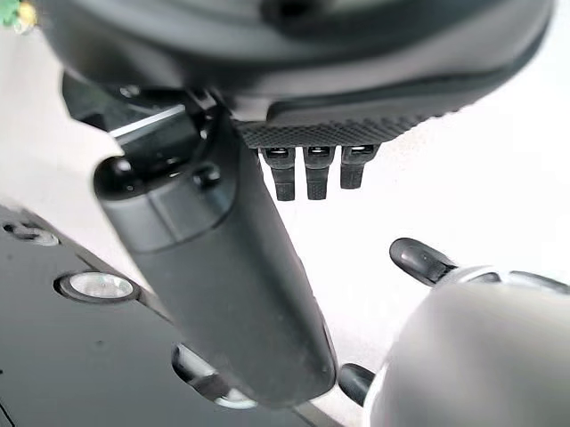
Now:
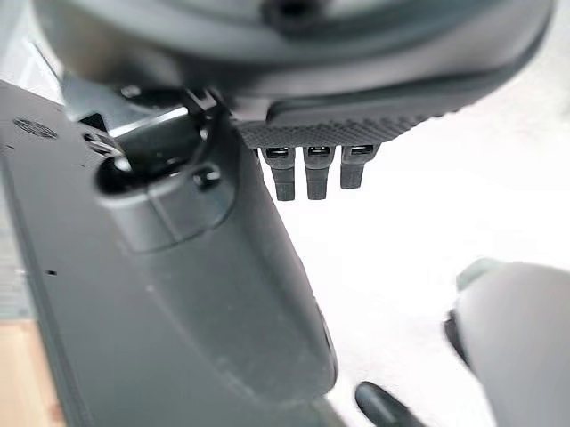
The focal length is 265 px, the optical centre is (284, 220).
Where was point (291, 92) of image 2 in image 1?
on the gripper
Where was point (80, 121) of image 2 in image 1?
on the gripper
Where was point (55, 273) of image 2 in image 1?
[2, 373]
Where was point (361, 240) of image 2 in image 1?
[299, 248]
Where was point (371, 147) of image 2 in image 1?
on the gripper
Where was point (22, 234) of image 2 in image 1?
out of view
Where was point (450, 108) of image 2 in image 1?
on the gripper
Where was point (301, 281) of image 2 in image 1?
on the gripper
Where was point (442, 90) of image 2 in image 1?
on the gripper
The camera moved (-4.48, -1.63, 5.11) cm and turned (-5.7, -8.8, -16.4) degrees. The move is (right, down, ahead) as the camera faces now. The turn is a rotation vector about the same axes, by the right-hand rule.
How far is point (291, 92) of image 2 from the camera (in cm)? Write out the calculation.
Same point in image 1: it moves with the camera, so can't triangulate
Depth by eye ≈ 6.0 cm
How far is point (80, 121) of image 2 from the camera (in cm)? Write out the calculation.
Same point in image 1: it moves with the camera, so can't triangulate
Depth by eye ≈ 5.9 cm
